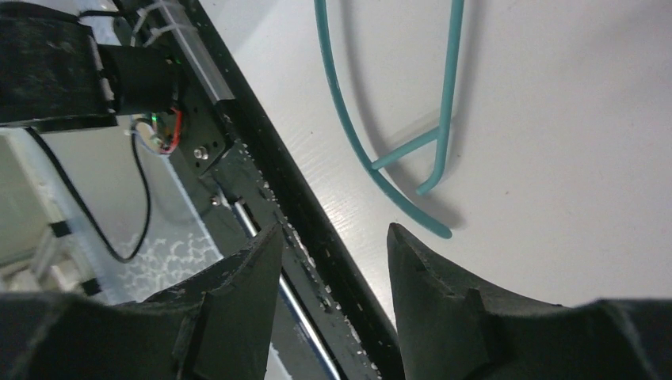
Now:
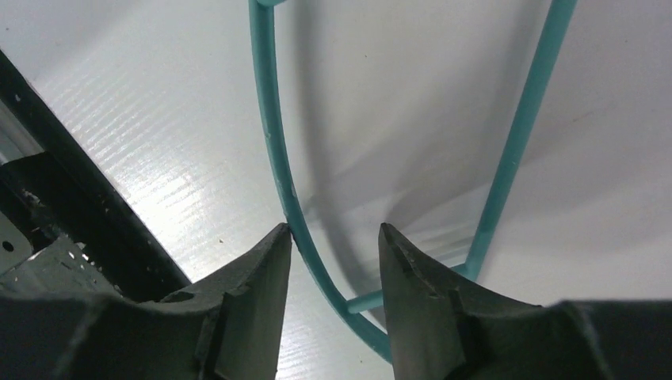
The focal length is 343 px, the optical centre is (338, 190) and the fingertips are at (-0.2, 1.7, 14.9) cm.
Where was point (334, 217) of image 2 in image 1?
[367, 109]
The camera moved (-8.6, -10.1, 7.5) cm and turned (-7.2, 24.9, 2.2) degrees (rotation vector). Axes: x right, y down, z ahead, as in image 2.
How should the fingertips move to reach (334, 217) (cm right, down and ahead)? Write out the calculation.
In image 1: (367, 109)
Lens distortion: small
With the camera's turn undone = (367, 109) rotated by (7.2, -24.9, -2.2) degrees = (206, 56)
Parallax in y = 56 - 217 = -161 px
Pixels from centre = 56 - 190 = -134 px
Depth = (focal length × move down - pixels from centre × move ahead) / parallax = (343 × (-10.1) - (-134) × 7.5) / (-161) = (-3464.3 - (-1005)) / (-161) = -2459.3 / (-161) = 15.3 cm
Right of the camera = (x - centre x) × depth / focal length = (334 - 338) × 15.3 / 343 = -0.2 cm
Down from the camera = (y - centre y) × depth / focal length = (217 - 190) × 15.3 / 343 = 1.2 cm
Offset = (right, down, depth) - fingertips = (-0.2, 1.2, 15.3) - (-0.2, 1.7, 14.9) = (0.0, -0.5, 0.4) cm
Between the fingers? maybe
